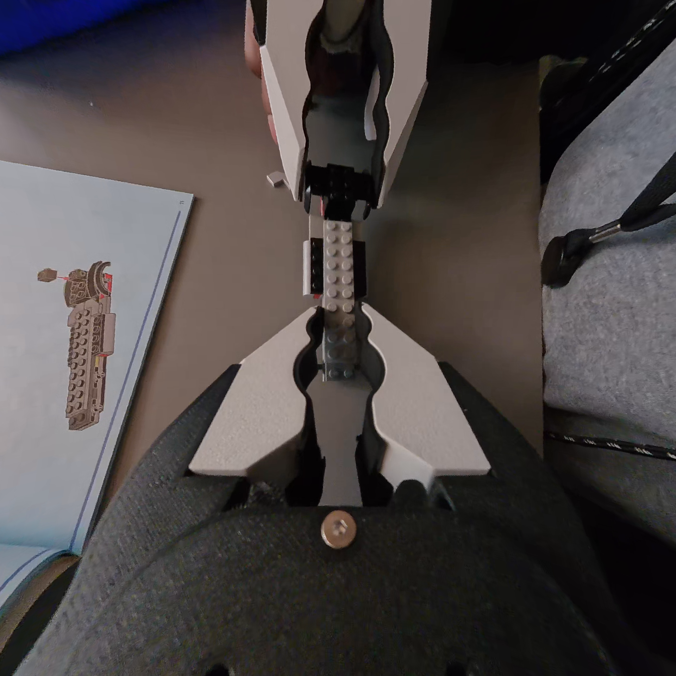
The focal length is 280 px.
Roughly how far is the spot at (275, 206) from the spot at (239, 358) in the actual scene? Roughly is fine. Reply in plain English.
Best guess: 4 inches.

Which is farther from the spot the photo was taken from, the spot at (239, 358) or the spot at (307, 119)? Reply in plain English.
The farther one is the spot at (307, 119).

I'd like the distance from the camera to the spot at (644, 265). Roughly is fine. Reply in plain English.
Estimated at 6 inches.

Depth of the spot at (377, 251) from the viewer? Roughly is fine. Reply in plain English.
About 8 inches from the camera.

